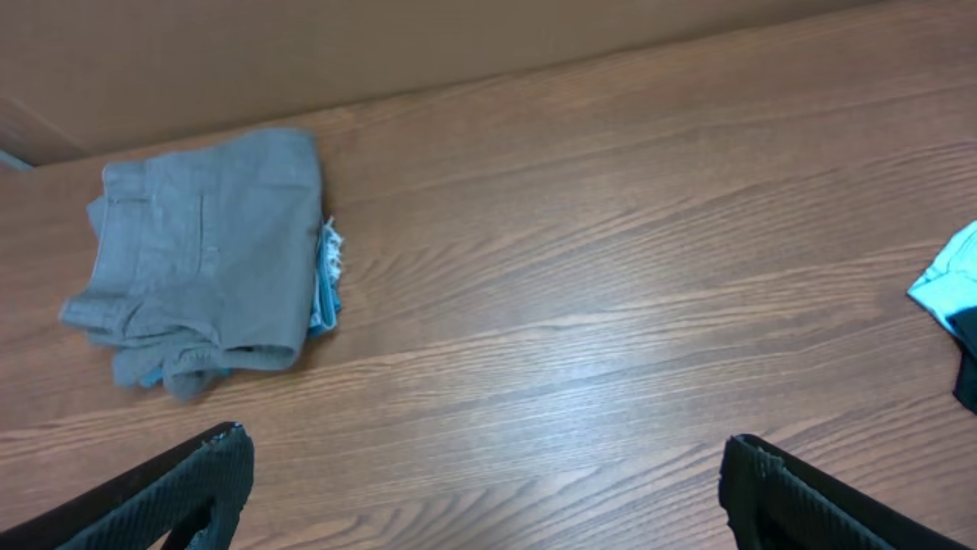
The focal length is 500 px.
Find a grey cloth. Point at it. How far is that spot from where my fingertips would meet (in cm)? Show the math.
Where the fingertips would meet: at (485, 452), depth: about 9.5 cm
Grey cloth: at (205, 216), depth: about 56.5 cm
Forward = object depth - fingertip depth = 56.5 - 9.5 = 47.0 cm
Right of the fingertips: about -32.6 cm
Down from the fingertips: about -10.3 cm
Total distance = sqrt(forward^2 + right^2 + down^2) = sqrt(47.0^2 + (-32.6)^2 + (-10.3)^2) = 58.1 cm
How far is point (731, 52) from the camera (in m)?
0.711
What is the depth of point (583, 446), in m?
0.516
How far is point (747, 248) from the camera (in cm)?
59.2
